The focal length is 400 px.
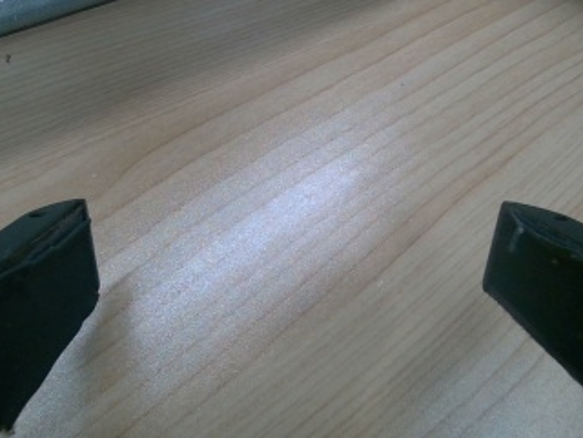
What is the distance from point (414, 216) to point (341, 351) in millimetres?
53

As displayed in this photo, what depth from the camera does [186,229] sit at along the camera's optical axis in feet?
0.392

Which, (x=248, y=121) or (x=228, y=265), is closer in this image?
(x=228, y=265)

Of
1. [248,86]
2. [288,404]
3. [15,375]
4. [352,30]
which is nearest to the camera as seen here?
[15,375]

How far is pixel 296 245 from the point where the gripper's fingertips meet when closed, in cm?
1.3

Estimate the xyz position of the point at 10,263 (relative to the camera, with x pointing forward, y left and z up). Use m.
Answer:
(0.061, 0.045, -0.007)

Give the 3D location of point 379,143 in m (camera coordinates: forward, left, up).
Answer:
(0.148, -0.032, 0.028)

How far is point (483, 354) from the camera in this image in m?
0.118

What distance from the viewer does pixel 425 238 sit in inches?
5.23

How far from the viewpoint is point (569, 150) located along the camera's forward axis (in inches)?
6.41

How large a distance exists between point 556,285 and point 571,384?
0.212 feet

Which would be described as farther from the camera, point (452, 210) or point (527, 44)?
point (527, 44)

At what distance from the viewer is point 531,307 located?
0.082m

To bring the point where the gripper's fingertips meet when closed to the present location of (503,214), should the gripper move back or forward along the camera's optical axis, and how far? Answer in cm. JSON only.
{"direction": "back", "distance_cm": 2.6}

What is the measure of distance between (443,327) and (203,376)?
71 millimetres

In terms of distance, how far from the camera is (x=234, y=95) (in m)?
0.146

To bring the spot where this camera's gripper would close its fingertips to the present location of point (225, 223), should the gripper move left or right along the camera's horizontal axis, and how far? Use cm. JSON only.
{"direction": "left", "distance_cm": 2.3}

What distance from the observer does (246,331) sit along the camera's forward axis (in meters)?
0.109

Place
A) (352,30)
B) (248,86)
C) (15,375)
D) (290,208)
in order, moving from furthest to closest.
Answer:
(352,30)
(248,86)
(290,208)
(15,375)

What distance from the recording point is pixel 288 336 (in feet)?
0.363

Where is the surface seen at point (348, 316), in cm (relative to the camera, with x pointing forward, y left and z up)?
(11.6, -1.6, -2.8)

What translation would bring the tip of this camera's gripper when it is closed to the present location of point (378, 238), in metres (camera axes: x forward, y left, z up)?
(0.018, -0.025, -0.004)

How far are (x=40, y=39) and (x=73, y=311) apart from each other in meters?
0.119

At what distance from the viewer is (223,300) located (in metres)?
0.112

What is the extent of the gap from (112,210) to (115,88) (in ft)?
0.163

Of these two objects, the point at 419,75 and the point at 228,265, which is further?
the point at 419,75

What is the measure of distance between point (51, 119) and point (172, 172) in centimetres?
4.6
